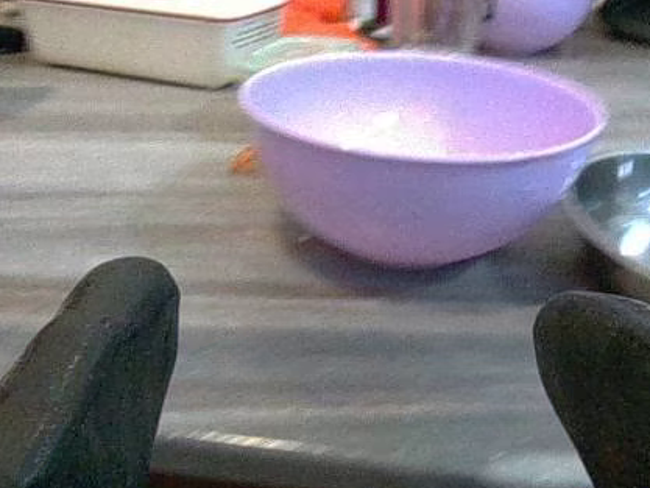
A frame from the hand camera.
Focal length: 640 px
- Is pixel [240, 279] more remote from the camera than pixel [42, 209]? Yes or no?
- No.
- Can you tell how far pixel [306, 244] is from the camera? [m]
- 0.274 m.
- What's the range from the camera to pixel [370, 247]? [m]
- 0.233 m.
